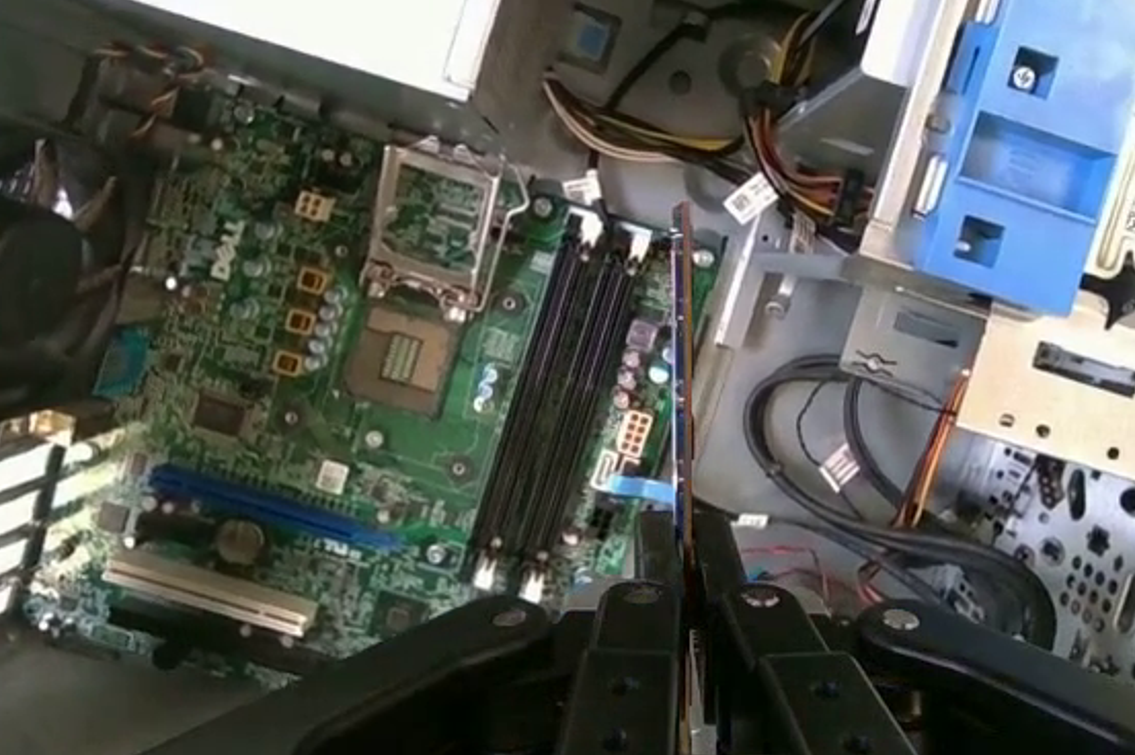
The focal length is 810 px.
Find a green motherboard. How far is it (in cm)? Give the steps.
Location: (335, 411)
Edge pixels: (231, 672), (377, 144)
Span in the image = sqrt((377 - 231)^2 + (672 - 144)^2) = 548 px
Physical span ≈ 23.9 cm
Depth = focal length * physical span / span in the image = 810 * 23.9 / 548 = 35.3 cm
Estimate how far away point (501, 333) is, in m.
0.349
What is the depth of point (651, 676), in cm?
9.0
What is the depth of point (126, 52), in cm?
27.5
